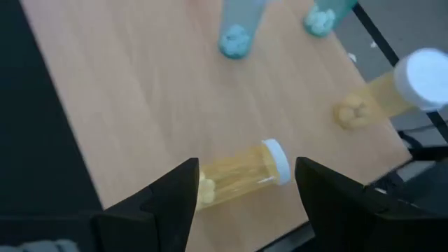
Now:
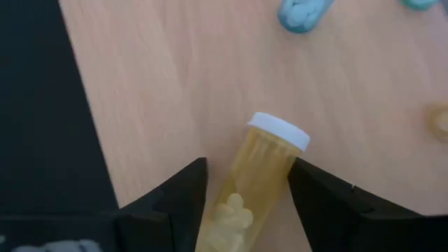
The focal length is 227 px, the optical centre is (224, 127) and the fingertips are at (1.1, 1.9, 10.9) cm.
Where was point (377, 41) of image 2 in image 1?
[294, 61]
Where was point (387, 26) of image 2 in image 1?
[299, 50]
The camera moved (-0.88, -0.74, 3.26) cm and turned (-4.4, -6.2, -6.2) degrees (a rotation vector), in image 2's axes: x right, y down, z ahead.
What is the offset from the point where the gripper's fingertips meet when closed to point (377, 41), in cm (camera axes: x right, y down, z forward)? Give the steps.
Match in image 1: (294, 61)
Lens distortion: small
With the camera's turn undone = (294, 61) rotated by (4.4, 6.2, 6.2) degrees = (332, 48)
Parallax in x = 332 - 377 = -45 px
Pixels from centre = 332 - 224 = 108 px
Depth = (focal length × move right - pixels from centre × move ahead) / parallax = (227 × (-0.88) - 108 × 3.26) / (-45) = (-199.76 - 352.08) / (-45) = -551.84 / (-45) = 12.3 cm
Right of the camera = (x - centre x) × depth / focal length = (377 - 224) × 12.3 / 227 = 8.3 cm
Down from the camera = (y - centre y) × depth / focal length = (41 - 127) × 12.3 / 227 = -4.7 cm
Offset = (right, down, depth) - fingertips = (8.3, -4.7, 12.3) - (1.1, 1.9, 10.9) = (7.2, -6.6, 1.4) cm
Would closing now pinch that exact spot? no
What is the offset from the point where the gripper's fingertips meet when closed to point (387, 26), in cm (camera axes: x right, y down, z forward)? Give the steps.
Match in image 1: (299, 50)
Lens distortion: small
With the camera's turn undone = (299, 50) rotated by (4.4, 6.2, 6.2) degrees = (340, 37)
Parallax in x = 340 - 387 = -47 px
Pixels from centre = 340 - 224 = 116 px
Depth = (focal length × move right - pixels from centre × move ahead) / parallax = (227 × (-0.88) - 116 × 3.26) / (-47) = (-199.76 - 378.16) / (-47) = -577.92 / (-47) = 12.3 cm
Right of the camera = (x - centre x) × depth / focal length = (387 - 224) × 12.3 / 227 = 8.8 cm
Down from the camera = (y - centre y) × depth / focal length = (26 - 127) × 12.3 / 227 = -5.5 cm
Offset = (right, down, depth) - fingertips = (8.8, -5.5, 12.3) - (1.1, 1.9, 10.9) = (7.7, -7.4, 1.4) cm
Would closing now pinch that exact spot? no
